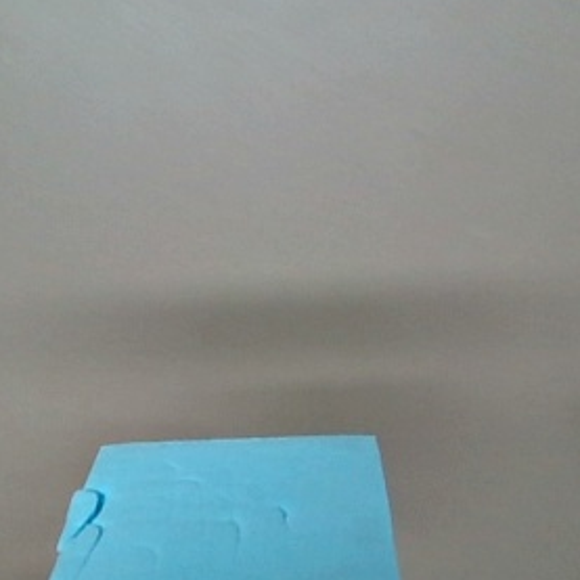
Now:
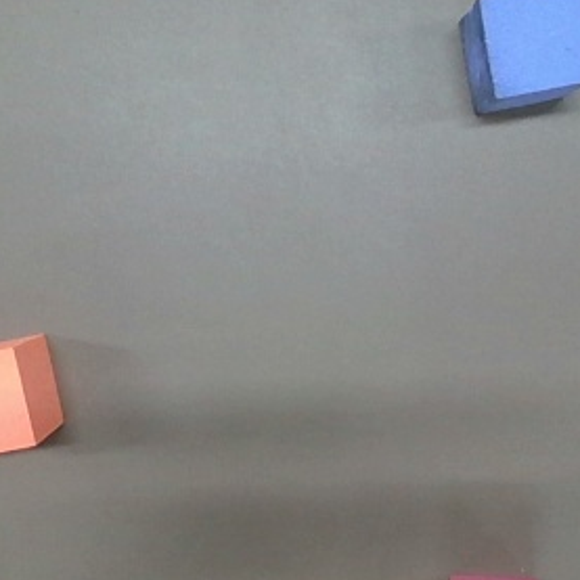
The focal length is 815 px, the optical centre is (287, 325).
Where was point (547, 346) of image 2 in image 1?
[217, 232]
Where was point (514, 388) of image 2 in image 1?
[172, 292]
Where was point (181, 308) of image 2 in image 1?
out of view
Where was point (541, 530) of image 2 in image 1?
hidden
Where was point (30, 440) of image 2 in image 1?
out of view
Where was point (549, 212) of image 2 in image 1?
[211, 31]
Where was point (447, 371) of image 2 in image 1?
[75, 268]
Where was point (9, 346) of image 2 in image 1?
out of view
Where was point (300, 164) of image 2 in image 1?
out of view
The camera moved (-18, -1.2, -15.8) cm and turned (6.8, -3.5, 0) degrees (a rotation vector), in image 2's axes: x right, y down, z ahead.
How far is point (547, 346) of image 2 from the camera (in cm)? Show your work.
Same point in image 1: (217, 232)
Lens distortion: small
Without the rotation = (217, 232) rotated by (-6.8, 3.5, 0) degrees = (267, 329)
Shift in x = 267 - 547 = -280 px
Pixels from centre = 267 - 287 = -20 px
Depth = (focal length * move right - pixels from centre * move ahead) / shift = (815 * (-18) - (-20) * (-15.8)) / (-280) = (-14670 - 316) / (-280) = -14986 / (-280) = 53.5 cm
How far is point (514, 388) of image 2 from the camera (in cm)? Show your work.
Same point in image 1: (172, 292)
Lens distortion: small
Without the rotation = (172, 292) rotated by (-6.8, 3.5, 0) degrees = (222, 389)
Shift in x = 222 - 514 = -292 px
Pixels from centre = 222 - 287 = -65 px
Depth = (focal length * move right - pixels from centre * move ahead) / shift = (815 * (-18) - (-65) * (-15.8)) / (-292) = (-14670 - 1027) / (-292) = -15697 / (-292) = 53.8 cm
